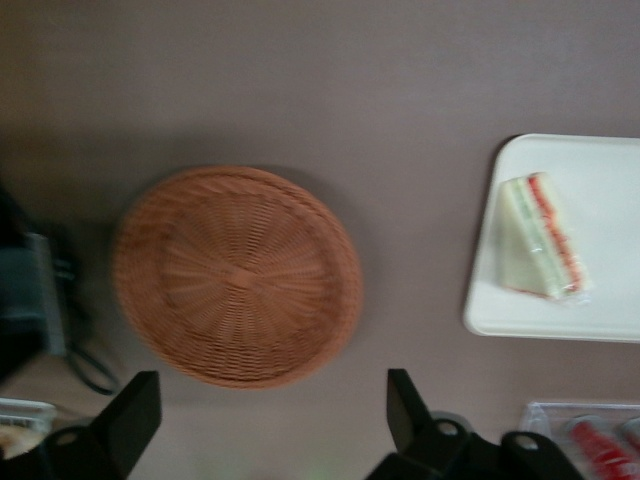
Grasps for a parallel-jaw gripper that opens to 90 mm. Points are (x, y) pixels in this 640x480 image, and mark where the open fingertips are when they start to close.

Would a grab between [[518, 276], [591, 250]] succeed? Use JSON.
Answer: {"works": true}

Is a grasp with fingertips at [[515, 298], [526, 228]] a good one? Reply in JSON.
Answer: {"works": false, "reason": "misses"}

